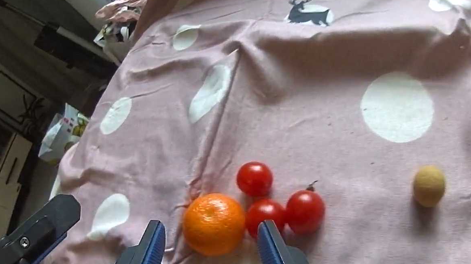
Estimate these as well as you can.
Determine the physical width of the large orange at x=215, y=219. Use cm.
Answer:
4.4 centimeters
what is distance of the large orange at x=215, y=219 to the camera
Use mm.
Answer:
166 millimeters
